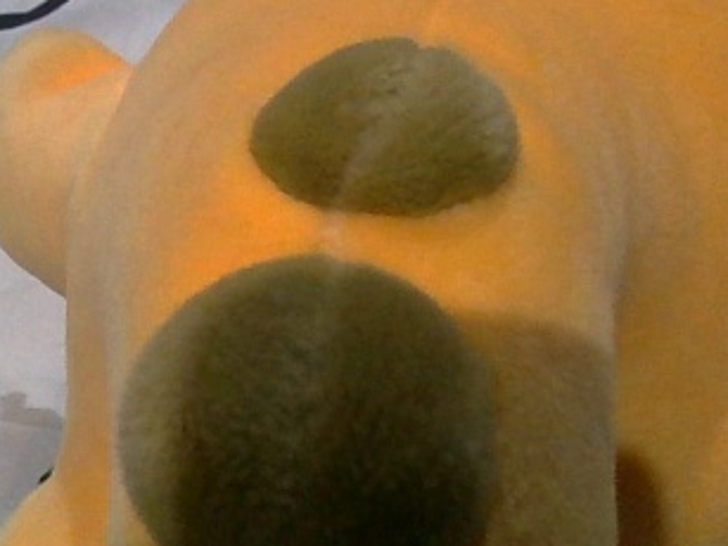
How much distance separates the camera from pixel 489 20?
98 millimetres

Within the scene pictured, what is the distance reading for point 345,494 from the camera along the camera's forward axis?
6.2cm

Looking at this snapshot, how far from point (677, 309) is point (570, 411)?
45 mm

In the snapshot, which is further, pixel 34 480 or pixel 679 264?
pixel 34 480

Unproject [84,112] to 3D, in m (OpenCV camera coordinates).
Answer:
(-0.047, -0.027, 0.153)

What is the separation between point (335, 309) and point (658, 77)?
0.220 ft

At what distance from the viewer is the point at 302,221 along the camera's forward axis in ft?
0.234

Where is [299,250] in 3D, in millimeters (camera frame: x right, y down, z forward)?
(-5, -2, 69)

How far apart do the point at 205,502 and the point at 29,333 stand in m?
0.177

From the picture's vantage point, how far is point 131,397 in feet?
0.216

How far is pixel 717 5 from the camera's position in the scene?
0.129 meters

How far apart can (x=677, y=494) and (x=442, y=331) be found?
6.9 cm

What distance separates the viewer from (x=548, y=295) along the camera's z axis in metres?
0.073

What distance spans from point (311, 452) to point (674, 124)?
7.1 centimetres

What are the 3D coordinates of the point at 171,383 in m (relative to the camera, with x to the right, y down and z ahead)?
(-0.013, 0.008, 0.064)

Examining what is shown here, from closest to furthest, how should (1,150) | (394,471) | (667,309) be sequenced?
1. (394,471)
2. (667,309)
3. (1,150)

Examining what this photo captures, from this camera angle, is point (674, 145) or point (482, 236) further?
point (674, 145)

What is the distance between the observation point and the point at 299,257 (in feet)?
0.226

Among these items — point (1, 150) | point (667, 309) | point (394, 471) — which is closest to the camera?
point (394, 471)

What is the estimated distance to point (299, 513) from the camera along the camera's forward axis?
0.062 m

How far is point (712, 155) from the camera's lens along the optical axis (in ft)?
0.384

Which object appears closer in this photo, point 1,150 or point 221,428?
point 221,428

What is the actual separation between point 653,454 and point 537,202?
54mm
